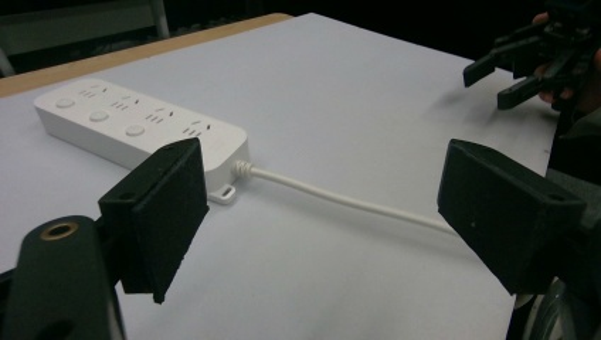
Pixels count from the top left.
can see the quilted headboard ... no
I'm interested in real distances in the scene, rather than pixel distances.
range point column 406, row 272 to point column 434, row 119 ... 235 mm
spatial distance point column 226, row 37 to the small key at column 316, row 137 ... not in this picture
point column 530, row 78 or point column 115, row 259 farther away ... point column 530, row 78
less depth (point column 576, row 91 vs the strip at column 141, row 131) ... the strip at column 141, row 131
